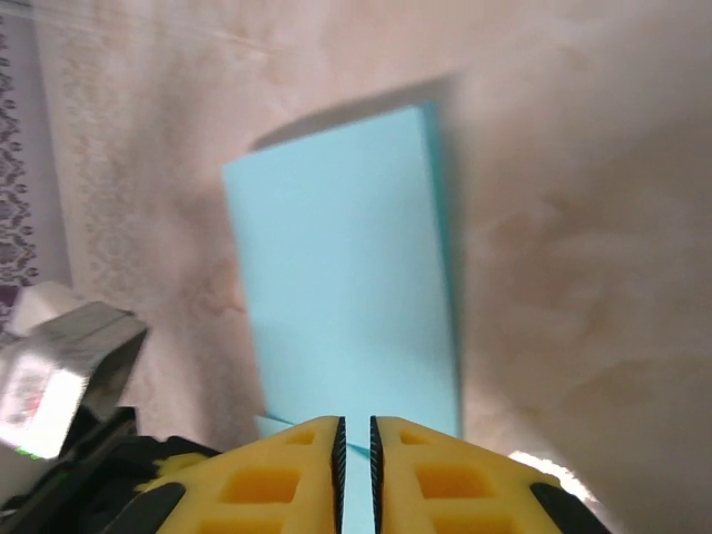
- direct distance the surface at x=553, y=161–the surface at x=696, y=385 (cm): 4.5
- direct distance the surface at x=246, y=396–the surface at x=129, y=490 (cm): 5.7
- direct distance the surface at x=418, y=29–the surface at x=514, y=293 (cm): 6.6
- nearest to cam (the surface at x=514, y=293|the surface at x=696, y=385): surface at x=696, y=385
